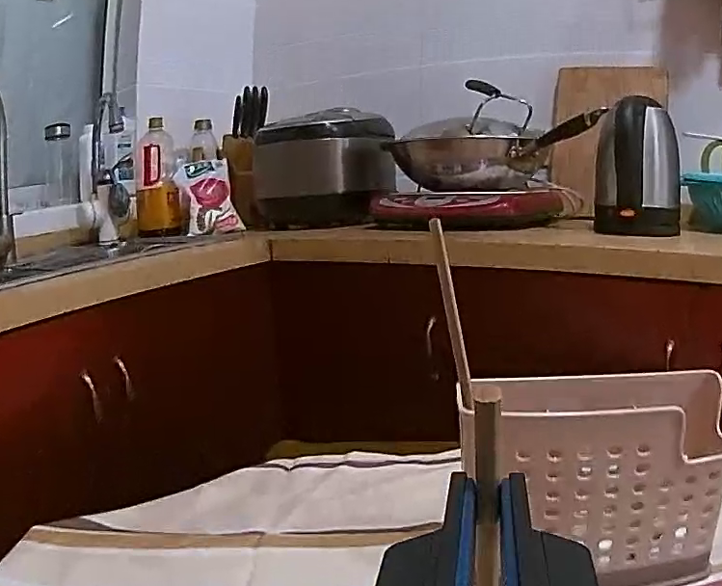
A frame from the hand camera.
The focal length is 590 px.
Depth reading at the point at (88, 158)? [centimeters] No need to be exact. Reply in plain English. The camera is 126cm from the point at (88, 158).
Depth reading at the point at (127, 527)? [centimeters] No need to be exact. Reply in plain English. The camera is 50cm from the point at (127, 527).
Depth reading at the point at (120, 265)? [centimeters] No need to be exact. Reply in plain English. The camera is 79cm from the point at (120, 265).
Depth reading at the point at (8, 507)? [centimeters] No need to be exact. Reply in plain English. The camera is 61cm from the point at (8, 507).
